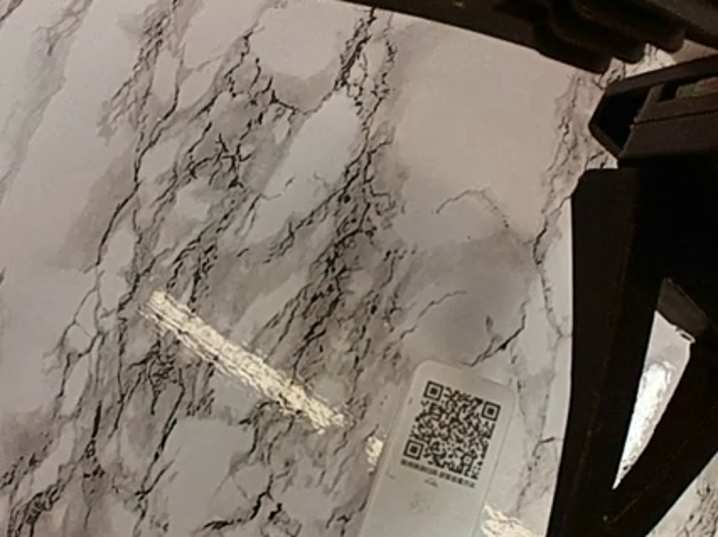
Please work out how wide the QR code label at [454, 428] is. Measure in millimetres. roughly 26 mm
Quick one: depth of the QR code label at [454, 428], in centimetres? Looks like 17.9 cm.
